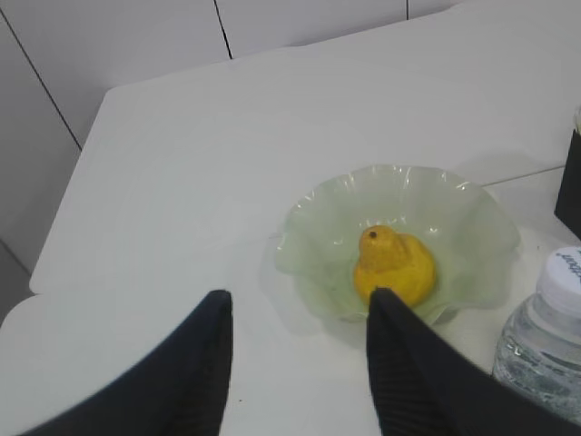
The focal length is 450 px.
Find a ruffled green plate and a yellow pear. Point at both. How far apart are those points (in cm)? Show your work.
Ruffled green plate: pixel (454, 194), depth ≈ 46.3 cm
Yellow pear: pixel (395, 265), depth ≈ 38.0 cm
Difference across the image ≈ 10.1 cm
Depth difference = 46.3 − 38.0 = 8.3 cm
Straight-line distance = √(difference across the image² + depth difference²) = √(10.1² + 8.3²) = 13.1 cm
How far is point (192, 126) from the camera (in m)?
0.79
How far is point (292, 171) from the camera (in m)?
0.63
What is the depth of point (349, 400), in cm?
36.2
